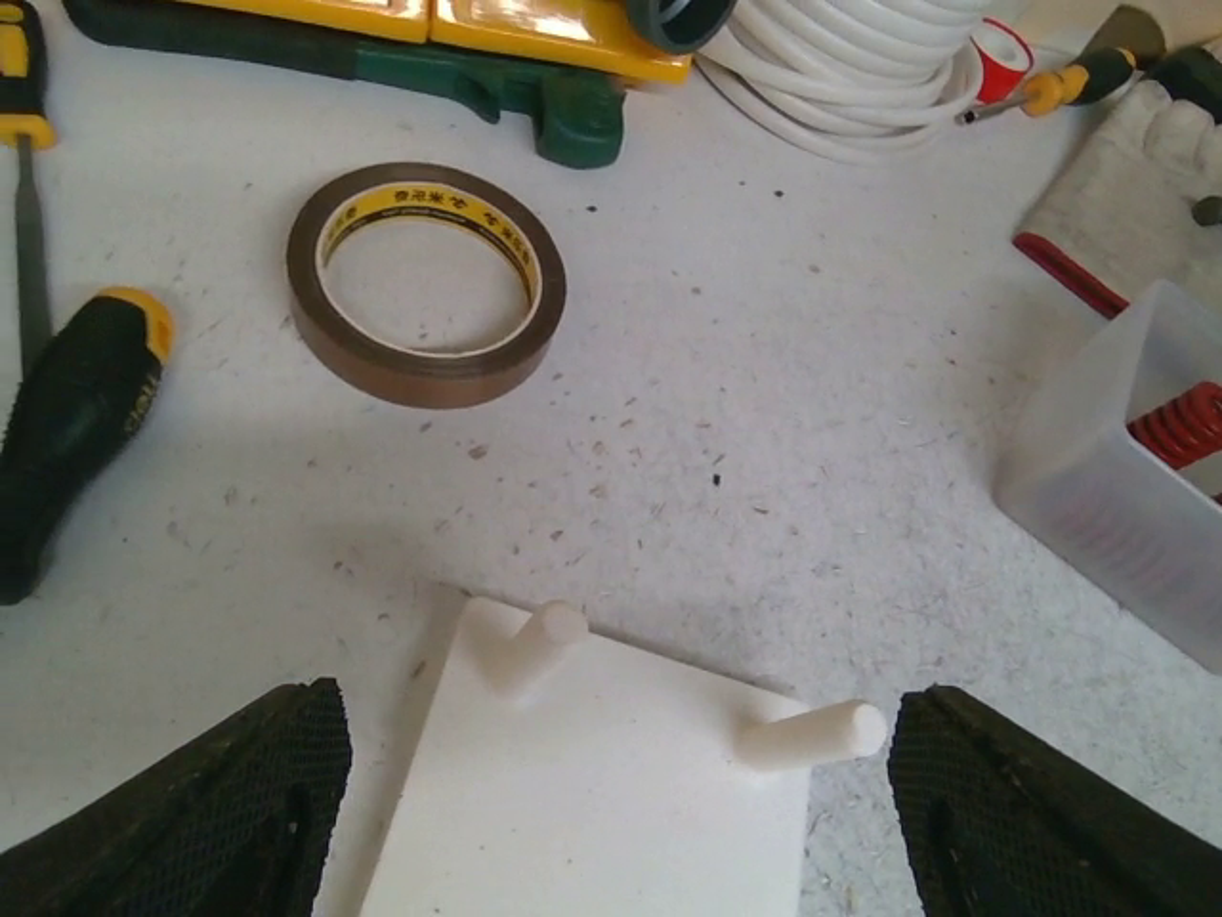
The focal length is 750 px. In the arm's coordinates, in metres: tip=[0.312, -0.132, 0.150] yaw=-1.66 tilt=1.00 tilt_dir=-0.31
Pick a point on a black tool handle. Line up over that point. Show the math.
Black tool handle: pixel (86, 392)
Spot straight below the gripper: (481, 814)
Error right in the image ~ -0.124 m
Error up in the image ~ 0.102 m
Image right, in the arm's axes = (cos(yaw), sin(yaw)) = (cos(-1.66), sin(-1.66)) = (-0.089, -0.996)
Image up, in the arm's axes = (-sin(yaw), cos(yaw)) = (0.996, -0.089)
Move = error right * image right + error up * image up = -0.124 * (-0.089, -0.996) + 0.102 * (0.996, -0.089) = (0.113, 0.114) m
Target = tip + move = (0.312, -0.132) + (0.113, 0.114) = (0.425, -0.018) m
Length of the move = sqrt(0.113**2 + 0.114**2) = 0.161 m
Lined up before moving (within 0.02 m)? 0.161 >= 0.02, so no
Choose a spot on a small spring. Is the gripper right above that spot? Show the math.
Small spring: pixel (1180, 430)
Spot straight below the gripper: (481, 814)
Error right in the image ~ 0.290 m
Error up in the image ~ 0.158 m
Image right, in the arm's axes = (cos(yaw), sin(yaw)) = (cos(-1.66), sin(-1.66)) = (-0.089, -0.996)
Image up, in the arm's axes = (-sin(yaw), cos(yaw)) = (0.996, -0.089)
Move = error right * image right + error up * image up = 0.290 * (-0.089, -0.996) + 0.158 * (0.996, -0.089) = (0.132, -0.303) m
Target = tip + move = (0.312, -0.132) + (0.132, -0.303) = (0.444, -0.435) m
Length of the move = sqrt(0.132**2 + (-0.303)**2) = 0.331 m
Lined up (within 0.02 m)? 0.331 >= 0.02, so no
